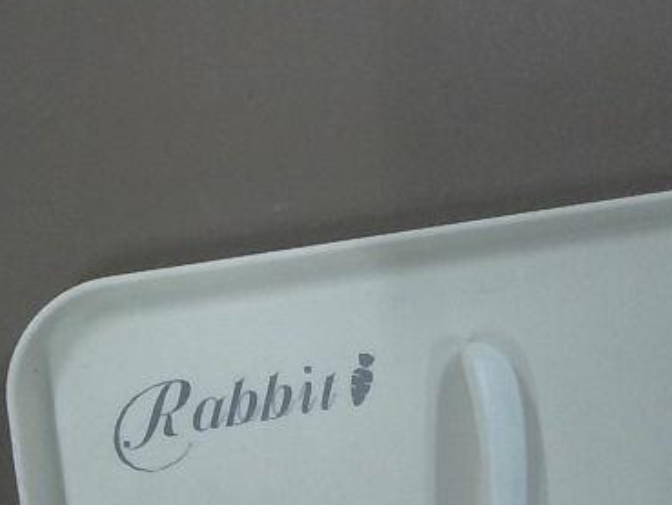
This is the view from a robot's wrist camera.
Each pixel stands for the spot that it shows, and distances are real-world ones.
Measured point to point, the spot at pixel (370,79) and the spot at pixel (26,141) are 0.118 m apart.
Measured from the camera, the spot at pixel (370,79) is 0.295 m away.
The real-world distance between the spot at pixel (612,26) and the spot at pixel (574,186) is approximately 0.060 m.
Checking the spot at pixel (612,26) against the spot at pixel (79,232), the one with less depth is the spot at pixel (79,232).
